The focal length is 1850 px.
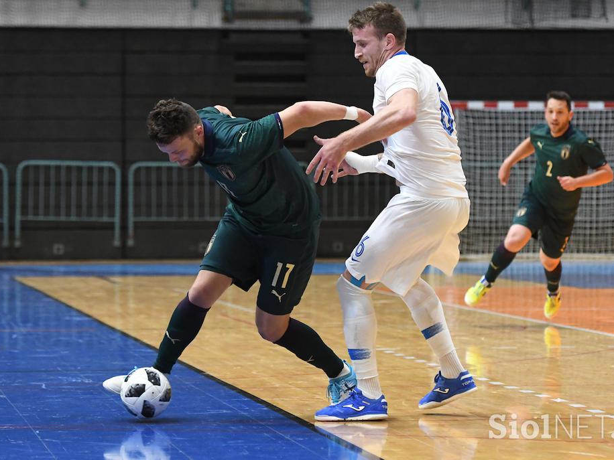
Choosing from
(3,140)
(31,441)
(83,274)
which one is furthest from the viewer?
(3,140)

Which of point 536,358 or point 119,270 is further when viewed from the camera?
point 119,270

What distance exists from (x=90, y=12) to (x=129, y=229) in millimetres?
3730

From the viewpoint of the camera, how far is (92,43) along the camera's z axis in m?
31.5

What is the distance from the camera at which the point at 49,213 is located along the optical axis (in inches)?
1233

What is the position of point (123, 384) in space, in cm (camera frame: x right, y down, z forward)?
(-84, 71, 852)

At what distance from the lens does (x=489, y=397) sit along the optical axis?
376 inches

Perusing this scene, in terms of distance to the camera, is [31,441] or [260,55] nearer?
[31,441]

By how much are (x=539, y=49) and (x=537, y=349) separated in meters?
20.5

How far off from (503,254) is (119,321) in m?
3.43

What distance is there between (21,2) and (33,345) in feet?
61.7

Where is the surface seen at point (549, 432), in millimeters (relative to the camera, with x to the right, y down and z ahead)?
(1041, 867, 7952)

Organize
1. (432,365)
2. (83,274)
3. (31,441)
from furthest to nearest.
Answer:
(83,274), (432,365), (31,441)

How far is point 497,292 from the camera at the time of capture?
21145 millimetres

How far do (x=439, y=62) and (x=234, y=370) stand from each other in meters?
21.8

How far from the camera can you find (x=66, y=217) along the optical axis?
3139 centimetres

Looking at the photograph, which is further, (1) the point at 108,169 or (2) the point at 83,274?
(1) the point at 108,169

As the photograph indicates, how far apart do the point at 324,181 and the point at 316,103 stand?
33.2 inches

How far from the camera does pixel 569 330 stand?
14799 mm

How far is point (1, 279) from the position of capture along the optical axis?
78.2 ft

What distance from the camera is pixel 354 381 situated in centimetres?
894

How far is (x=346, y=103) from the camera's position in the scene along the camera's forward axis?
3236cm

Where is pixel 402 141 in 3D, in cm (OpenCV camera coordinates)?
(45, -41, 867)
